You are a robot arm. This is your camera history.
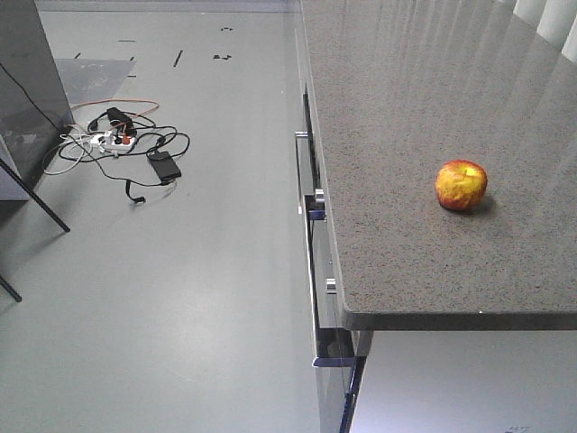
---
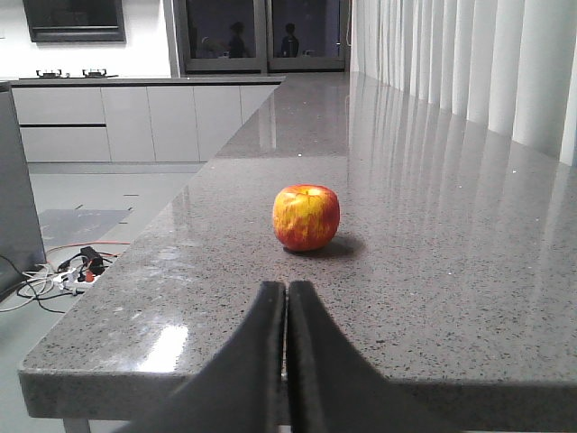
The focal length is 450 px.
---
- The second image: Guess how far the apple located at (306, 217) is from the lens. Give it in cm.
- around 43.7 cm
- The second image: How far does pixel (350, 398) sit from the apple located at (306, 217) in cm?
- around 36.8 cm
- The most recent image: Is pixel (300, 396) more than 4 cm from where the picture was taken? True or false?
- true
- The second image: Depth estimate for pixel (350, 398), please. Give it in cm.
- around 7.0 cm
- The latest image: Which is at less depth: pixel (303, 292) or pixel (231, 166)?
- pixel (303, 292)
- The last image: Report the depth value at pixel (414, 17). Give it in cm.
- around 186.6 cm
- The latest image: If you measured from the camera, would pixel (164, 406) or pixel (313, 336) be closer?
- pixel (164, 406)
